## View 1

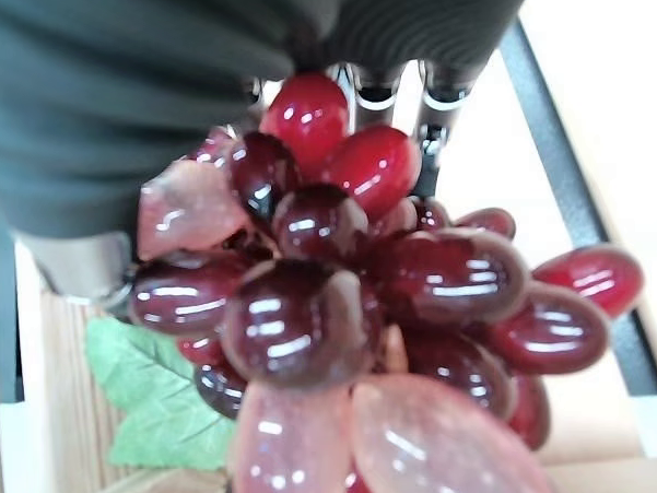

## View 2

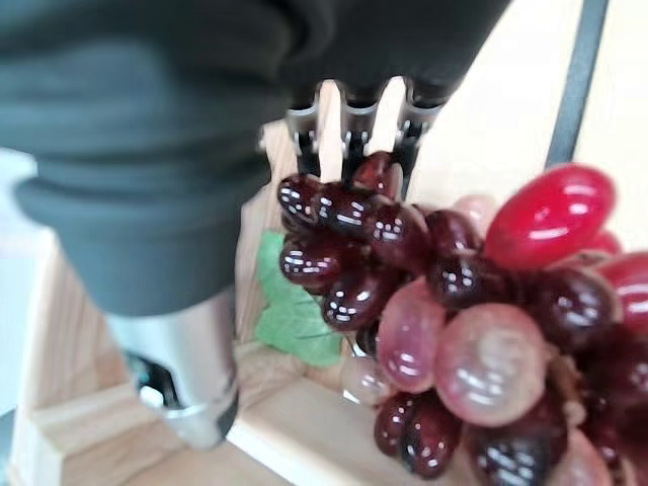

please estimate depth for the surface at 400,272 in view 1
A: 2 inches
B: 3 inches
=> B
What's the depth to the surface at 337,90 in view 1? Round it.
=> 4 inches
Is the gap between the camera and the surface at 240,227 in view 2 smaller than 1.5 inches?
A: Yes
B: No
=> B
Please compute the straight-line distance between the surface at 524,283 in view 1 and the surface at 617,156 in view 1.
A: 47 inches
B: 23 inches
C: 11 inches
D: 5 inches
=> D
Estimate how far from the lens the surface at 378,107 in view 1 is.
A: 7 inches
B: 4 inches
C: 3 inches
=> B
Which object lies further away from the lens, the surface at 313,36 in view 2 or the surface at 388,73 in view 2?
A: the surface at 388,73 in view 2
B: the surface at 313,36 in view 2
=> A
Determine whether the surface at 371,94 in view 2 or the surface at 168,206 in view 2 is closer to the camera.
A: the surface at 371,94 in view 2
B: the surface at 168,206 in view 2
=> B
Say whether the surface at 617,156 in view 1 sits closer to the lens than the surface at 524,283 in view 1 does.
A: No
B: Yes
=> A
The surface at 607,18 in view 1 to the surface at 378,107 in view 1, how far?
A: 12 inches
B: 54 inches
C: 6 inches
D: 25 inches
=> C
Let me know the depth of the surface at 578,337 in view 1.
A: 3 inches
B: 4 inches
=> A
